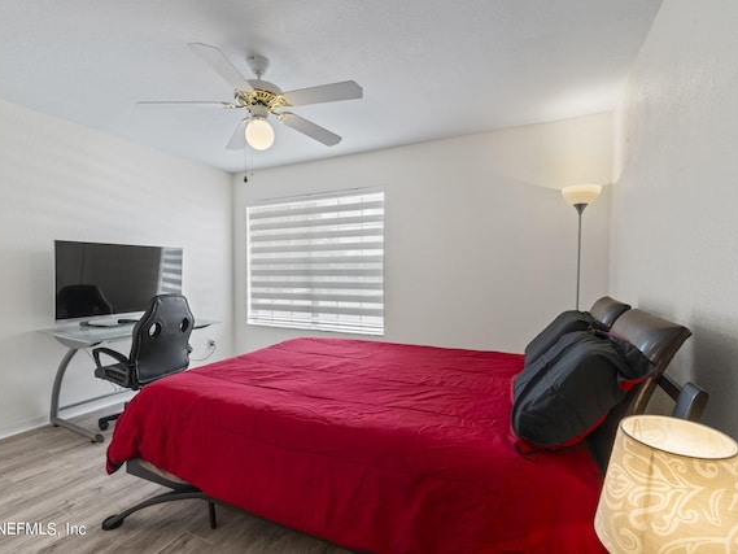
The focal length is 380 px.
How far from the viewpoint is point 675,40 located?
167cm

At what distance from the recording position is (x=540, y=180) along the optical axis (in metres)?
3.30

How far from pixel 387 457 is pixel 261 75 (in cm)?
227

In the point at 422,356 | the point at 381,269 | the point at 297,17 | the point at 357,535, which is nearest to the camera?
the point at 357,535

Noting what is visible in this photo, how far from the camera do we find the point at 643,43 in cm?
215

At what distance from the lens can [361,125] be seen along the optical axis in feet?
10.6

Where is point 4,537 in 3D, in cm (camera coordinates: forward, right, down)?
(175, -174, 124)

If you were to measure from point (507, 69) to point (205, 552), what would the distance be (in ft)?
10.2

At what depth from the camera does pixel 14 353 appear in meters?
2.83

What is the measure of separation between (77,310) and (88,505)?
64.2 inches

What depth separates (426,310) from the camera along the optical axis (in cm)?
375

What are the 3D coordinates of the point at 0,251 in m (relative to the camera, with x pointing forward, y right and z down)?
(2.74, -2.76, -0.19)

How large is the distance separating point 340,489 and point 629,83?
9.66 feet

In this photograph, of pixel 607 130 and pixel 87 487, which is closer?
pixel 87 487

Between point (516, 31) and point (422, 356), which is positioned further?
point (422, 356)

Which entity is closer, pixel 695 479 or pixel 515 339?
pixel 695 479

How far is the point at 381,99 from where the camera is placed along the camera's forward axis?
278cm

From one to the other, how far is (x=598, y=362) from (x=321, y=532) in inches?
44.4

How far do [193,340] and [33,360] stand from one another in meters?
1.49

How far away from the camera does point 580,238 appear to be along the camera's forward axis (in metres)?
3.16

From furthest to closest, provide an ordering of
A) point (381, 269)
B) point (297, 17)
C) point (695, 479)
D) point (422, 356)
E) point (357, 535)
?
point (381, 269) → point (422, 356) → point (297, 17) → point (357, 535) → point (695, 479)

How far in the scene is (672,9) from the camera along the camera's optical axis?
1706 mm

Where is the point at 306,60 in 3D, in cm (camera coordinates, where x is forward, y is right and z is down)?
(225, -38, -130)
